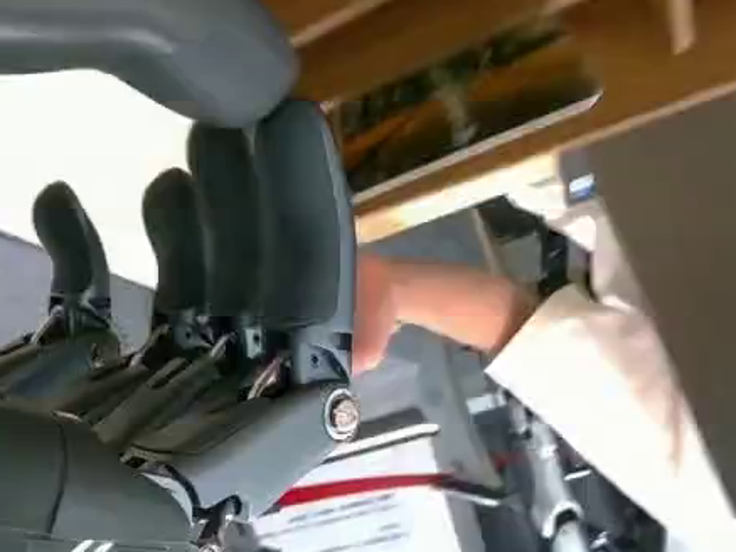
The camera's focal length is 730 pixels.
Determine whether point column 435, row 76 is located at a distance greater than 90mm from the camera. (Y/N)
Y
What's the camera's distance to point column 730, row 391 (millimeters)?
~295mm
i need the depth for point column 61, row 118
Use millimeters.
~364mm
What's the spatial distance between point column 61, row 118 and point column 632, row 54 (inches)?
~11.3in
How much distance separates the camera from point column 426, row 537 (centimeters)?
~701.8cm
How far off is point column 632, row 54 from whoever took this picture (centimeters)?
~19.1cm
